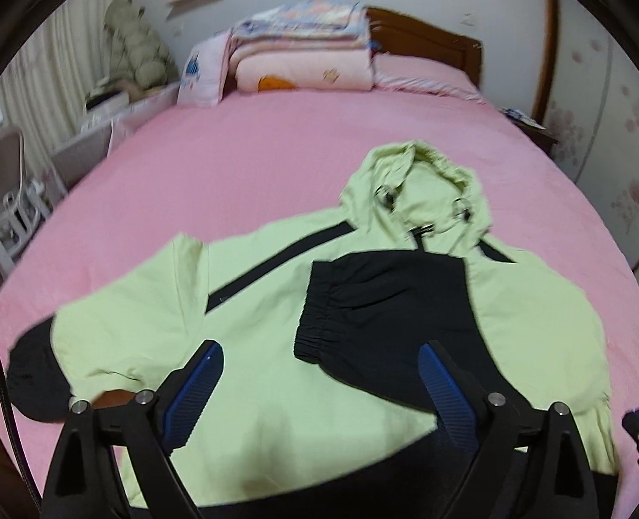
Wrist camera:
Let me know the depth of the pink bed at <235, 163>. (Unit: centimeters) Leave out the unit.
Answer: 52.4
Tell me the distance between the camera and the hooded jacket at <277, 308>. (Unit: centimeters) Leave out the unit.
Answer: 26.3
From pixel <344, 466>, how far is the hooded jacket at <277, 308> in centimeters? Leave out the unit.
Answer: 16.7
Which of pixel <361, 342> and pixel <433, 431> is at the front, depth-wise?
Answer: pixel <433, 431>
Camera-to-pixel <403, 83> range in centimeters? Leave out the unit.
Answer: 106.6
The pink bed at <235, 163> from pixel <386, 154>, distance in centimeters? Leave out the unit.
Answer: 31.8
